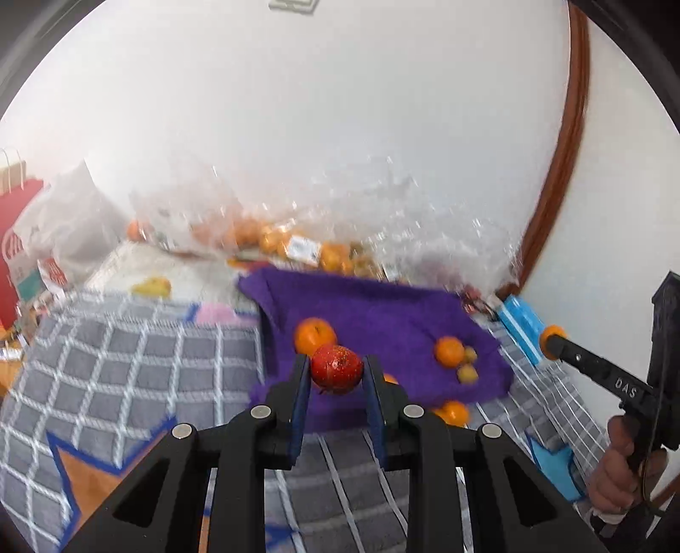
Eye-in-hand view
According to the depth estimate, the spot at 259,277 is 30.4 cm from the camera.
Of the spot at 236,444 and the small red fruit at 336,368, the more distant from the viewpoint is the small red fruit at 336,368.
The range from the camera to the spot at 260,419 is 7.1 cm.
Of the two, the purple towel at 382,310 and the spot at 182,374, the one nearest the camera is the spot at 182,374.
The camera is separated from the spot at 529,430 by 24.9 cm.
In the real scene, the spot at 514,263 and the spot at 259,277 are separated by 58.7 cm, point to point.
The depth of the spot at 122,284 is 25.0 cm.
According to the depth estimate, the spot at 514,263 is 53.9 cm from the camera.
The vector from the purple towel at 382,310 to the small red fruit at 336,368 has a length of 28.6 cm.
